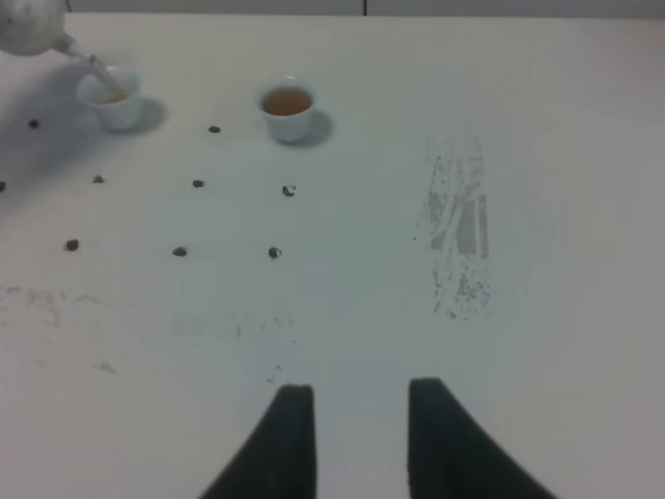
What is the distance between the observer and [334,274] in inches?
18.32

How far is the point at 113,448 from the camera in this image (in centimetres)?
10.5

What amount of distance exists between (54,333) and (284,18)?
443mm

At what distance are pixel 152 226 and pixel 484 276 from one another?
0.265 m

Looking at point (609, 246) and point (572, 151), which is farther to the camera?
point (572, 151)

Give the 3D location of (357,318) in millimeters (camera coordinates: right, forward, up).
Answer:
(19, 439, -45)

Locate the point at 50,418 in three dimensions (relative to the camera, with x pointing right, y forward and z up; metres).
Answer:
(-0.179, 0.405, -0.105)

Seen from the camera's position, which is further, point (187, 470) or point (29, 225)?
point (29, 225)

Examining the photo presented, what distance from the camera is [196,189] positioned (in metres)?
0.534

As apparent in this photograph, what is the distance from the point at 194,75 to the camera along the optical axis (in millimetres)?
646

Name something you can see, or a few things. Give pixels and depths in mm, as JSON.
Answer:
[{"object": "teapot", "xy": [26, 25], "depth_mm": 497}]

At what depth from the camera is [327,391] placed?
40.3 centimetres

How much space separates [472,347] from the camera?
1.372 ft

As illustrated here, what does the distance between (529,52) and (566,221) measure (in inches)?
9.31

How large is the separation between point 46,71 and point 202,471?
486mm

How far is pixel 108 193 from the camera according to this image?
0.536 metres

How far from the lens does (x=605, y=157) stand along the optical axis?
53.0cm
